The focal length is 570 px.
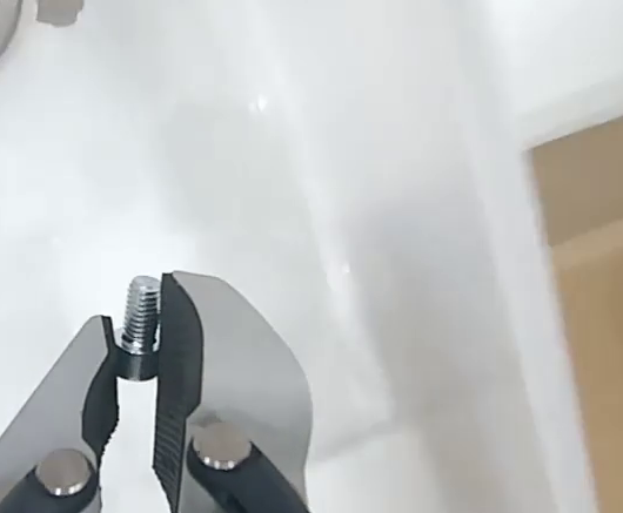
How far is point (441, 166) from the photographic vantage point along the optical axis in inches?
8.15

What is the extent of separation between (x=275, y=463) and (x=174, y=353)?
0.030 metres

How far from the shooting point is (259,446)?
0.294 ft

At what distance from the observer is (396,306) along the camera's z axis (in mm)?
221

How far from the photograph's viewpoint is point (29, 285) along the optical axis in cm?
17.9

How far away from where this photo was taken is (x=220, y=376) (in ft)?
0.311

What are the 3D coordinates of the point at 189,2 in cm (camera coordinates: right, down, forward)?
(-3.5, -7.4, 16.4)

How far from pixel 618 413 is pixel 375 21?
199 millimetres

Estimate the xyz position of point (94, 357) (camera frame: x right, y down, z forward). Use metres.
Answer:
(-0.041, 0.020, 0.102)

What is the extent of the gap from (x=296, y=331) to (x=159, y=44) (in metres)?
0.113

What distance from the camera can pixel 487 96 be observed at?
204 millimetres

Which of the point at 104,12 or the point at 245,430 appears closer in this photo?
the point at 245,430

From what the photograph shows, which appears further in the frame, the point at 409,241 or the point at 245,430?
the point at 409,241

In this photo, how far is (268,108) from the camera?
7.18 inches

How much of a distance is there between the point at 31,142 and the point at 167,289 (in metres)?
0.087

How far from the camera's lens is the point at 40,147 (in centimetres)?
16.5

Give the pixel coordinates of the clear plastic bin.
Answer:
[482,141]

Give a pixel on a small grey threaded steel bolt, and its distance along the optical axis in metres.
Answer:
(140, 311), 0.114 metres

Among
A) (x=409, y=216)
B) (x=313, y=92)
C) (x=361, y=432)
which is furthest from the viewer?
(x=361, y=432)
